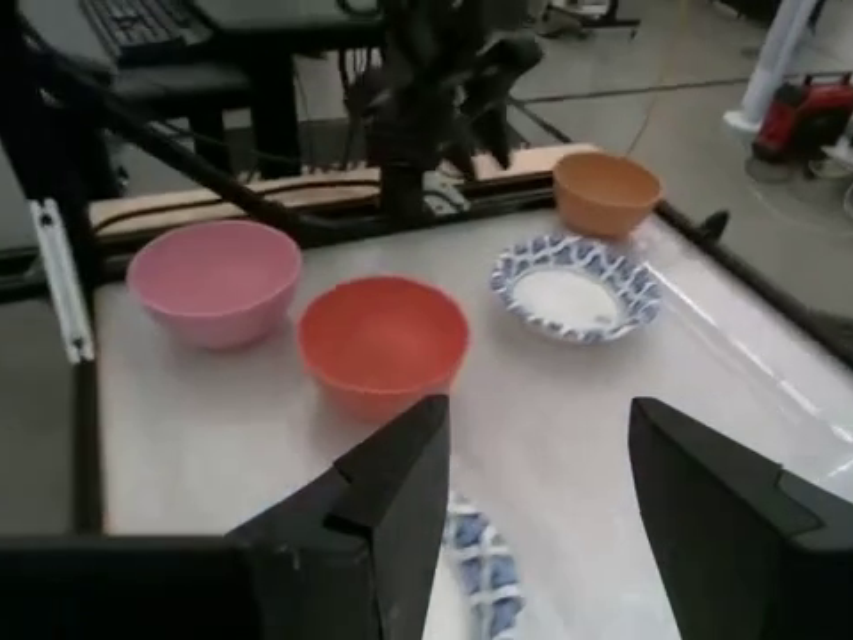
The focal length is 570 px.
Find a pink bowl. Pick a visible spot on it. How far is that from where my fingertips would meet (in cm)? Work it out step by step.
Where the fingertips would meet: pixel (541, 418), depth ≈ 10.9 cm
Pink bowl: pixel (215, 272), depth ≈ 56.9 cm
Ahead = object depth - fingertip depth = 56.9 - 10.9 = 46.0 cm
Right of the fingertips ≈ -28.0 cm
Down from the fingertips ≈ -6.7 cm
Distance = sqrt(ahead^2 + right^2 + down^2) = sqrt(46.0^2 + (-28.0)^2 + (-6.7)^2) = 54.3 cm
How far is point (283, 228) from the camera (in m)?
0.657
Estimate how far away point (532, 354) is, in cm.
60.1
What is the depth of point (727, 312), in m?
0.701
